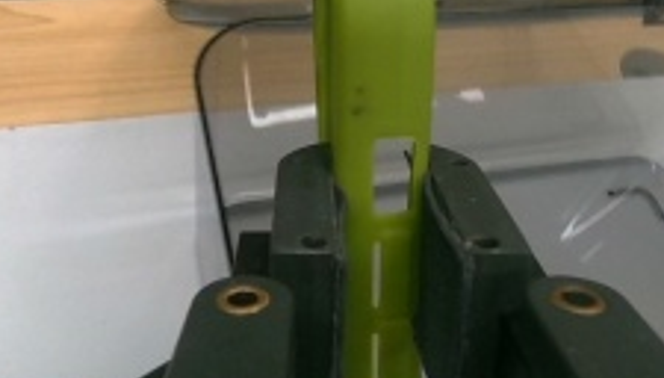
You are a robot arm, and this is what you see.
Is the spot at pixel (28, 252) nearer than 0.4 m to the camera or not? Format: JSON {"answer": true}
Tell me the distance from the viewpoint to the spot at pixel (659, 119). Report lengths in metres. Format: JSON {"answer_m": 0.313}
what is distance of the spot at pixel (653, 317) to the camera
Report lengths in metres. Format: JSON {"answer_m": 0.266}
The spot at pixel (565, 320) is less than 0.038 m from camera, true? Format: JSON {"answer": false}
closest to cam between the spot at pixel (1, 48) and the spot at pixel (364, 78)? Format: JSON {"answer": "spot at pixel (364, 78)"}
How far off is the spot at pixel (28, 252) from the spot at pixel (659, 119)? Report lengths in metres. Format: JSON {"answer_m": 0.287}
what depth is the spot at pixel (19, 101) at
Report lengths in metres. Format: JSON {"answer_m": 0.285}
